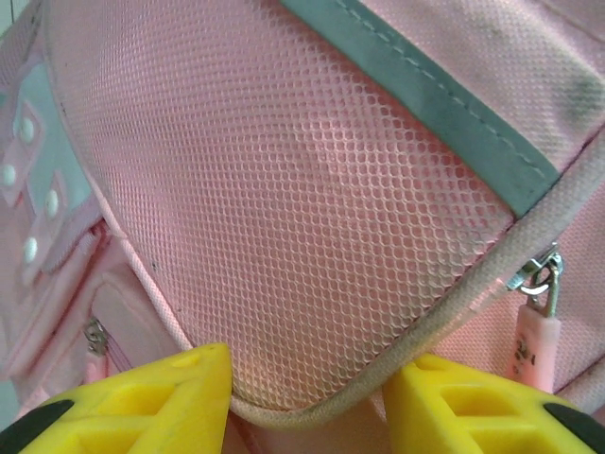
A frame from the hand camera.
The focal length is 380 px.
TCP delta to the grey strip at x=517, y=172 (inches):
right: 1.5; up: 2.0; back: 0.1
